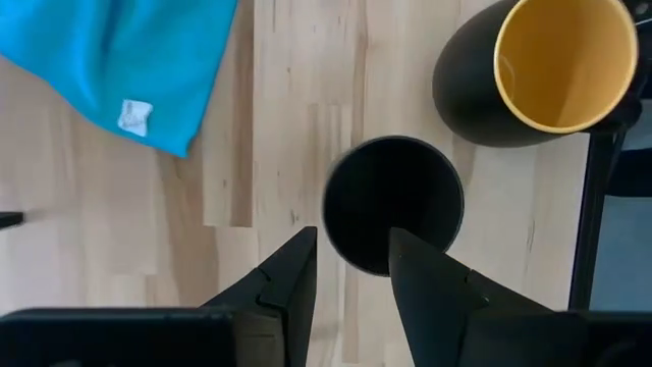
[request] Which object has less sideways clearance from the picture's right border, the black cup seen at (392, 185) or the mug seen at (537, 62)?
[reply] The mug.
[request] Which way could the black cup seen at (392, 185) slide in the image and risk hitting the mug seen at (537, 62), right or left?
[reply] Right.
